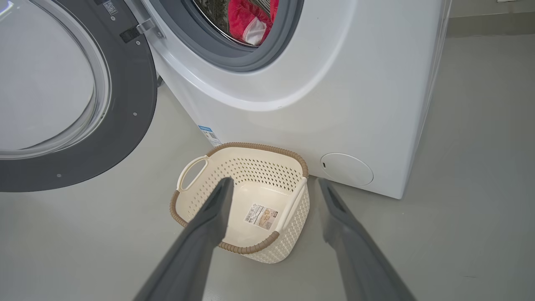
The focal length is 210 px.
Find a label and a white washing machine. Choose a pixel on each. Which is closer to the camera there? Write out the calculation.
Label: pixel (261, 216), depth ≈ 49.2 cm
White washing machine: pixel (320, 93), depth ≈ 30.9 cm
Depths: 30.9 < 49.2
Answer: white washing machine
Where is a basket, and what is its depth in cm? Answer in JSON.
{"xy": [266, 169], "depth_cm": 52.0}
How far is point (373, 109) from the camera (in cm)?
28.1
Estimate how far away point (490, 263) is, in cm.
29.5
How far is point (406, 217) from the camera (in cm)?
38.4
